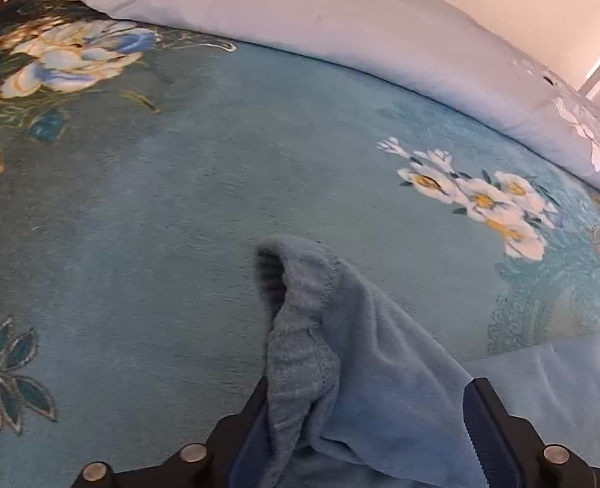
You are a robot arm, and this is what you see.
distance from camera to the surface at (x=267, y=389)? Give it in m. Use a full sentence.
From the lens, the surface at (x=267, y=389) is about 0.10m away.
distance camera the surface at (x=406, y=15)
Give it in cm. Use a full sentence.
From the lens, the surface at (x=406, y=15) is about 52cm away.
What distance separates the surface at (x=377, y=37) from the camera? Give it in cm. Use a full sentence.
The surface at (x=377, y=37) has a depth from the camera of 40cm.
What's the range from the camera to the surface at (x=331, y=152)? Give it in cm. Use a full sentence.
The surface at (x=331, y=152) appears at a camera distance of 29cm.
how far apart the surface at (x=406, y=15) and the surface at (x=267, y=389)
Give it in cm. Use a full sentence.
A string stretched from the surface at (x=406, y=15) to the surface at (x=267, y=389) would measure 63cm.
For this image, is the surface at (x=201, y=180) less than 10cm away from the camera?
nope
